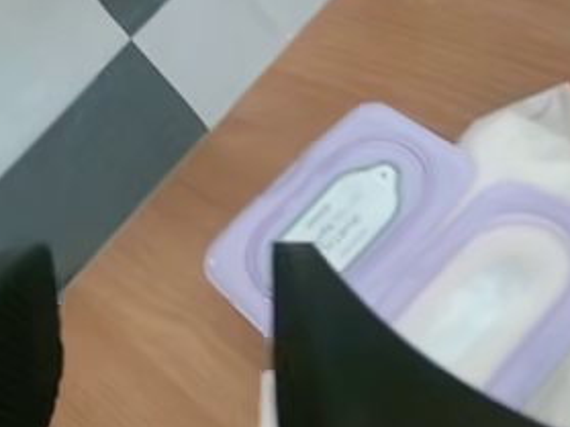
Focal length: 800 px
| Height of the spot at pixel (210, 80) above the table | 28 mm. |
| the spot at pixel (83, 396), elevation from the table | 0 mm. |
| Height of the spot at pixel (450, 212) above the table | 71 mm. |
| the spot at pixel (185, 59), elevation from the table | 52 mm. |
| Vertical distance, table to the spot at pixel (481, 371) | 82 mm. |
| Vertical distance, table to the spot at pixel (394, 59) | 0 mm. |
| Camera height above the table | 346 mm. |
